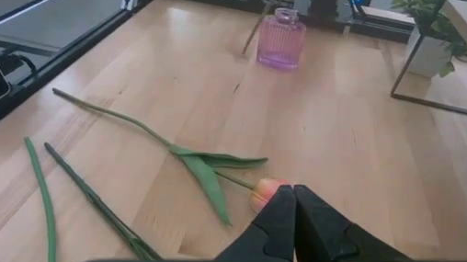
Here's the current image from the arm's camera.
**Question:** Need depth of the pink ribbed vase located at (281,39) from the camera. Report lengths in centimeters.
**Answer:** About 44.4 cm.

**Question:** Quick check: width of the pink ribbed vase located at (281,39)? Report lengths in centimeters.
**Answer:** About 6.5 cm.

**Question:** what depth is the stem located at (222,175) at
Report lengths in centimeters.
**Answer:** About 30.0 cm.

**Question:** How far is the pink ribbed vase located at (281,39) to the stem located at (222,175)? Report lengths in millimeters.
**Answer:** About 249 mm.

